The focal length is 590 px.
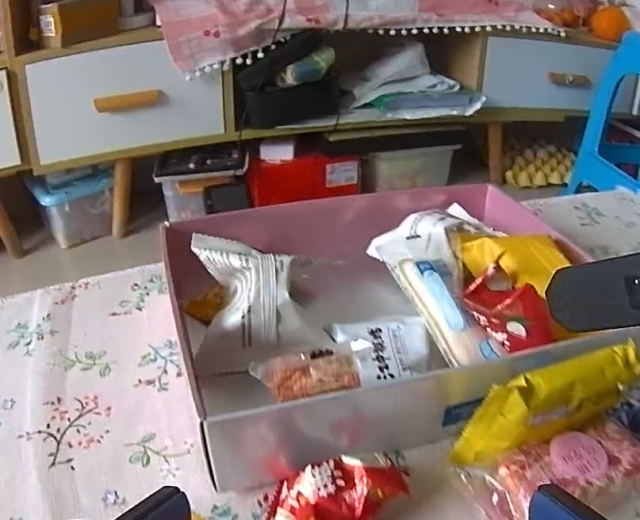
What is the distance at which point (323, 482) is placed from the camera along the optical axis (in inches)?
8.37

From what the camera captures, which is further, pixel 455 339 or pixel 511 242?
pixel 511 242

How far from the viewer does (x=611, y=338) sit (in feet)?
0.904

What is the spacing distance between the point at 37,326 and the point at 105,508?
6.55 inches

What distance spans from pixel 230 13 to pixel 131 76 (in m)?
0.211

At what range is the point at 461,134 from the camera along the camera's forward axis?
1.293 meters

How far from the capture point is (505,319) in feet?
0.935

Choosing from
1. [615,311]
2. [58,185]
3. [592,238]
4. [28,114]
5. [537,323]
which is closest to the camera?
[615,311]

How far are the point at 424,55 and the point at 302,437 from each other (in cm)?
113.0

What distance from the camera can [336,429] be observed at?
0.809 feet

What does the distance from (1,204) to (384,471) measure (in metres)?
1.091

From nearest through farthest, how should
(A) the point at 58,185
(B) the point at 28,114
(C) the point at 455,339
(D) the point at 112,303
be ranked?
(C) the point at 455,339 → (D) the point at 112,303 → (B) the point at 28,114 → (A) the point at 58,185

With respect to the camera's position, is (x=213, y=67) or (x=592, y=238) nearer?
(x=592, y=238)

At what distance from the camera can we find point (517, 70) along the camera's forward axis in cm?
122.5

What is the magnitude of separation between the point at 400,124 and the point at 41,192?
741 mm

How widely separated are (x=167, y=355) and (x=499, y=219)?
0.856 feet

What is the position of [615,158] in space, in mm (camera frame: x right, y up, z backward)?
(717, 271, -1323)

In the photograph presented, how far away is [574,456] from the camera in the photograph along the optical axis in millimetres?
226

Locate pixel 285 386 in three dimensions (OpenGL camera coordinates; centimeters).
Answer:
(-1.5, -5.2, -24.0)

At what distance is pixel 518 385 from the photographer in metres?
0.218

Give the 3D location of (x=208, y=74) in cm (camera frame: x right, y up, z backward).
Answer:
(-20.6, 34.6, -104.4)

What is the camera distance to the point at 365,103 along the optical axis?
1.174 m
